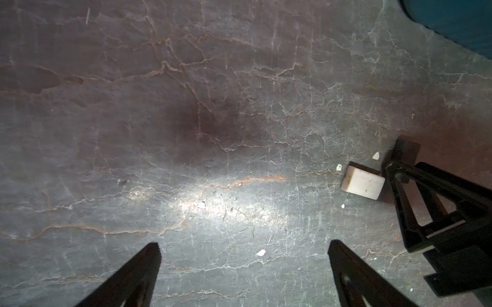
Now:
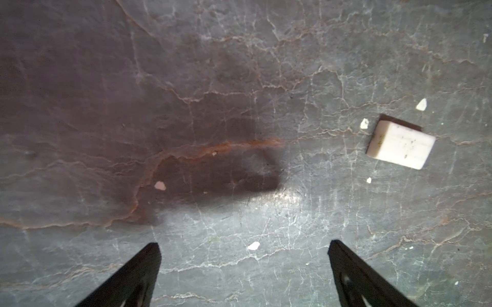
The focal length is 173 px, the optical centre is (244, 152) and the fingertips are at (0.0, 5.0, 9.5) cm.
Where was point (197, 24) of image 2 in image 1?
[238, 105]
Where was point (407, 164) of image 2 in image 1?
[367, 196]
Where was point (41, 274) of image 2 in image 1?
[108, 269]
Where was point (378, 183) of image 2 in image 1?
[349, 208]
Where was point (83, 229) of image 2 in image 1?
[144, 235]
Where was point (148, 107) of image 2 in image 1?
[202, 153]
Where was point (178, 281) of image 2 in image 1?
[204, 279]
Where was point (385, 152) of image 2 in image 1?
[352, 188]
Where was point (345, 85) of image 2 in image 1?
[326, 142]
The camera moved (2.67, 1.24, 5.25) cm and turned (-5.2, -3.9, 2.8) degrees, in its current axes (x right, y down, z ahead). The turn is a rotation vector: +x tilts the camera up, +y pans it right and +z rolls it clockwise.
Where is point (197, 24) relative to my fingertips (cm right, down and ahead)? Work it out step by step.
Match in image 1: (238, 105)
Lens distortion: small
With the camera's turn undone = (238, 105) rotated by (5.2, 3.9, -2.8) degrees = (247, 88)
Shift in y = 88 - 24 = 64 px
Pixels from centre = 88 - 152 = -64 px
Depth = (focal length * move down - pixels from centre * move ahead) / shift = (173 * 1.24 - (-64) * 5.25) / 64 = (214.52 - (-336)) / 64 = 550.52 / 64 = 8.6 cm
Right of the camera ~ -2.3 cm
Down from the camera ~ -6.0 cm
From the fingertips = (right, down, depth) - fingertips = (-2.3, -6.0, 8.6) - (0.0, 5.0, 9.5) = (-2.3, -11.0, -0.9) cm
Between the fingers? no
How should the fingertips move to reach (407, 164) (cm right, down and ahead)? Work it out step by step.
Match in image 1: (367, 196)
Lens distortion: small
With the camera's turn undone = (367, 196) rotated by (5.2, 3.9, -2.8) degrees = (385, 175)
Shift in x = 385 - 407 = -22 px
Pixels from centre = 385 - 244 = 141 px
Depth = (focal length * move right - pixels from centre * move ahead) / shift = (173 * 2.67 - 141 * 5.25) / (-22) = (461.91 - 740.25) / (-22) = -278.34 / (-22) = 12.7 cm
Right of the camera = (x - centre x) * depth / focal length = (407 - 244) * 12.7 / 173 = 12.0 cm
Down from the camera = (y - centre y) * depth / focal length = (164 - 152) * 12.7 / 173 = 0.9 cm
From the fingertips = (right, down, depth) - fingertips = (12.0, 0.9, 12.7) - (0.0, 5.0, 9.5) = (12.0, -4.1, 3.2) cm
Between the fingers? no
